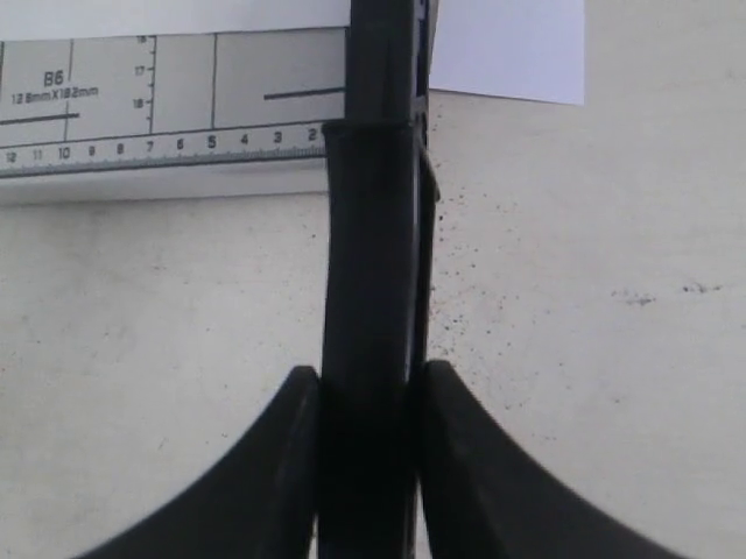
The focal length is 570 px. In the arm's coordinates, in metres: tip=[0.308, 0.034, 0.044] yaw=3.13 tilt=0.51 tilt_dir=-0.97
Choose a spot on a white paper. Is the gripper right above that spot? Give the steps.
White paper: pixel (519, 49)
Going straight down, the gripper lands at: (368, 407)
Offset right in the image ≈ 0.028 m
Offset up in the image ≈ 0.098 m
Image right, in the arm's axes = (cos(yaw), sin(yaw)) = (cos(3.13), sin(3.13)) = (-1.000, 0.012)
Image up, in the arm's axes = (-sin(yaw), cos(yaw)) = (-0.012, -1.000)
Move = offset right × image right + offset up × image up = 0.028 × (-1.000, 0.012) + 0.098 × (-0.012, -1.000) = (-0.029, -0.098) m
Goal = tip + move = (0.308, 0.034) + (-0.029, -0.098) = (0.279, -0.064) m
Distance to move = √((-0.029)² + (-0.098)²) = 0.102 m
Lined up (within 0.02 m)? 0.102 ≥ 0.02, so no
